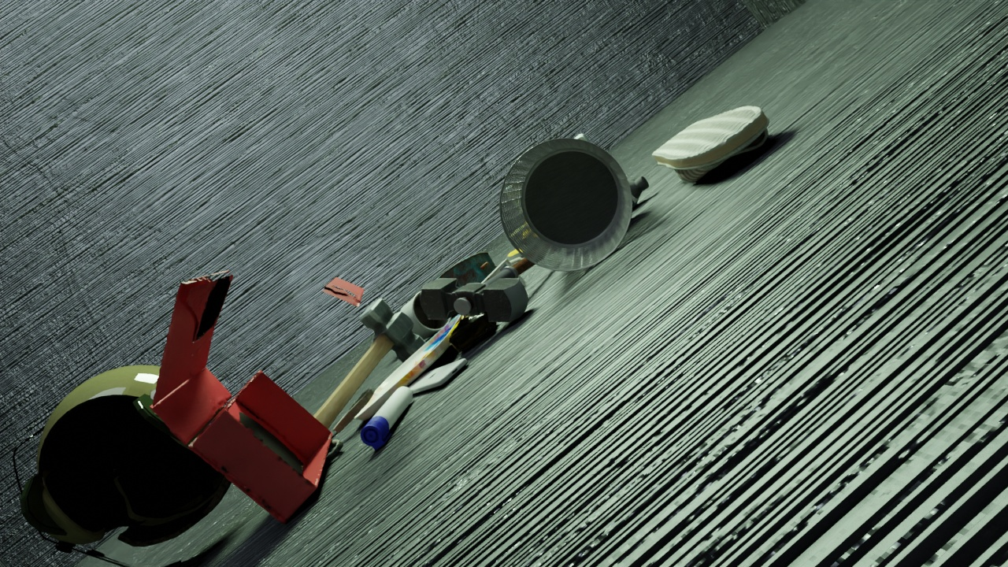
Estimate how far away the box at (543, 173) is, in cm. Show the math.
Edge pixels: (500, 191), (599, 190)
Actual span across the view ~ 19.7 cm
Apparent span = sqrt((599 - 500)**2 + (191 - 190)**2) = 99 px
Focal length ~ 720 px
Depth = focal length * actual span / apparent span = 720 * 19.7 / 99 = 143.3 cm
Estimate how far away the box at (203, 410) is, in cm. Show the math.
Edge pixels: (179, 284), (313, 492)
Actual span across the view ~ 28.2 cm
Apparent span = sqrt((313 - 179)**2 + (492 - 284)**2) = 247 px
Depth = focal length * actual span / apparent span = 720 * 28.2 / 247 = 82.2 cm
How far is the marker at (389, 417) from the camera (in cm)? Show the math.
Edge pixels: (411, 390), (365, 444)
Actual span across the view ~ 8.1 cm
Apparent span = sqrt((411 - 365)**2 + (444 - 390)**2) = 71 px
Depth = focal length * actual span / apparent span = 720 * 8.1 / 71 = 82.1 cm
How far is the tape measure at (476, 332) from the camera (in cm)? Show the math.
Edge pixels: (455, 348), (494, 322)
Actual span across the view ~ 6.4 cm
Apparent span = sqrt((494 - 455)**2 + (348 - 322)**2) = 47 px
Depth = focal length * actual span / apparent span = 720 * 6.4 / 47 = 98.0 cm
